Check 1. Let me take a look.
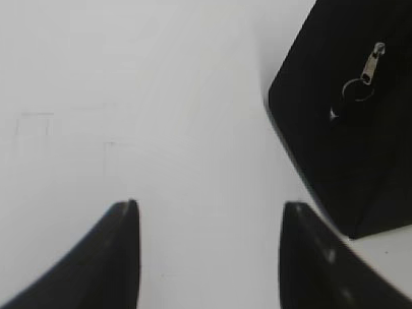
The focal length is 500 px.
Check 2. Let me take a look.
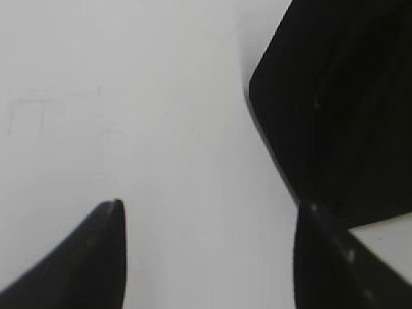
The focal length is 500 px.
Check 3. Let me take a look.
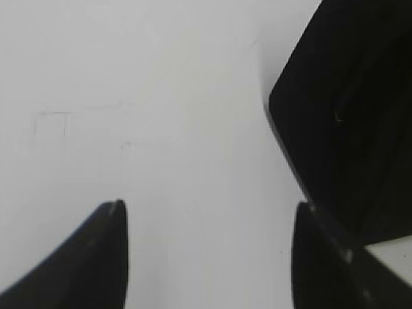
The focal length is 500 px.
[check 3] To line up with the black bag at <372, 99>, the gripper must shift right.
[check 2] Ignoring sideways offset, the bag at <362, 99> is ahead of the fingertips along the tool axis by 216 mm.
